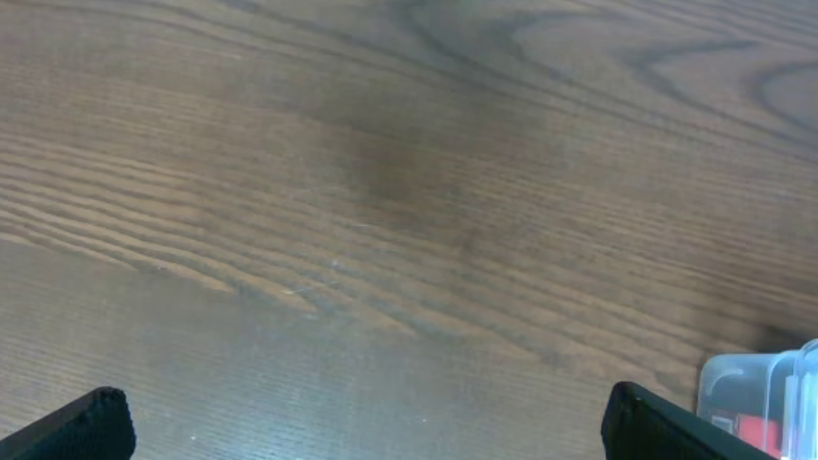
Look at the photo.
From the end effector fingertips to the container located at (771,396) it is 12.9 inches.
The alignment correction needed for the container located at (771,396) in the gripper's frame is 9.8 inches right and 5.7 inches down.
